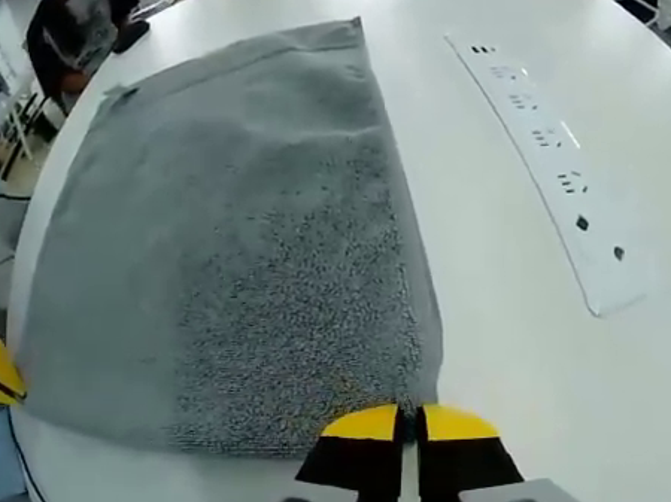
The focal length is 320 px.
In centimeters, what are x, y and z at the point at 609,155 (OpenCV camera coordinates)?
(21.0, -8.1, 17.0)

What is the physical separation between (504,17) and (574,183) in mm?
279

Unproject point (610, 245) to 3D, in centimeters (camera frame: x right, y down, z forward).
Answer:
(17.1, -0.6, 14.3)

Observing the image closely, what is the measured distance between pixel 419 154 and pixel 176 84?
0.258 metres

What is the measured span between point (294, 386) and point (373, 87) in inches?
7.64

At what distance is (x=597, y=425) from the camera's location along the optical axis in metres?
0.104

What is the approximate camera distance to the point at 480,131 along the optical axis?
7.52 inches

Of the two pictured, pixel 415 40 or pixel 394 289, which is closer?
pixel 394 289

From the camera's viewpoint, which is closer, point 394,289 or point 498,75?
point 394,289

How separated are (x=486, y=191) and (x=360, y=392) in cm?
13.5

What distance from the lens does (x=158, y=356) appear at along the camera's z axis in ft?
0.471

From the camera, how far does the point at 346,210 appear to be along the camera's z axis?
155mm

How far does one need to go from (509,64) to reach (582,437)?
305 mm

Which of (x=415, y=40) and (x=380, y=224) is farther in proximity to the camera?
(x=415, y=40)

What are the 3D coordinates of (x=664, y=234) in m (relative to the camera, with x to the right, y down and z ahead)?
(0.238, -0.016, 0.136)

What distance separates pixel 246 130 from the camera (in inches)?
7.69

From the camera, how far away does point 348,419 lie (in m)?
0.093

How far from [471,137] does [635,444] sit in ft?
0.755

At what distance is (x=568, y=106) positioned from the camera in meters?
0.196

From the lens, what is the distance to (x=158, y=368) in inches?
5.56

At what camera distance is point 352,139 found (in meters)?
0.174
